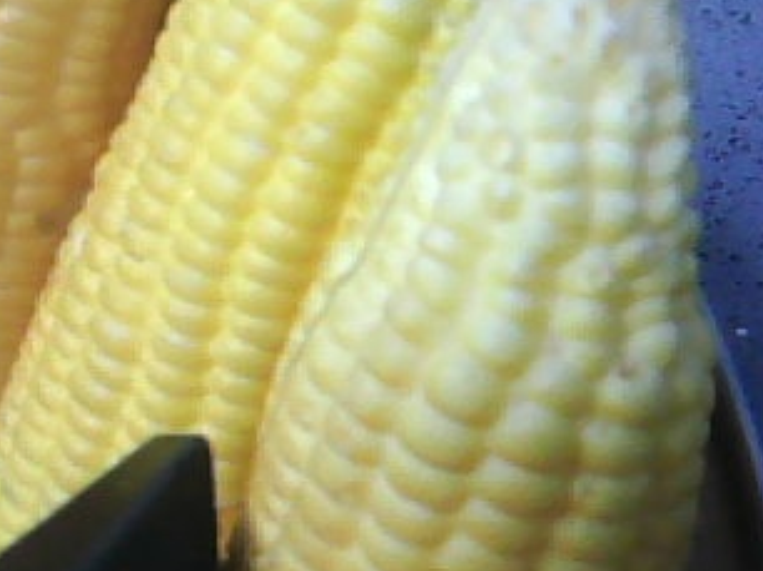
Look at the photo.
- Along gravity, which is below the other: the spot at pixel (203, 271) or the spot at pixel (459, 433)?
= spot at pixel (203, 271)
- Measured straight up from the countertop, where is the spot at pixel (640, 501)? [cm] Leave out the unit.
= 17.5
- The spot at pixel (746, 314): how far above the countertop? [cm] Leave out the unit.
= 0.0
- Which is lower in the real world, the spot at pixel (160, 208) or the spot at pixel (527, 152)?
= spot at pixel (160, 208)
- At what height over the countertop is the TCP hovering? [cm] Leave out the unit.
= 15.6
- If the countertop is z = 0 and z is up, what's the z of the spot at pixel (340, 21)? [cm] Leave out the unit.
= 17.4
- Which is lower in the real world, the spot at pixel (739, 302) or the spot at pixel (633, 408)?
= spot at pixel (739, 302)
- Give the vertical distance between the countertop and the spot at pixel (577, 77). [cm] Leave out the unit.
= 19.4
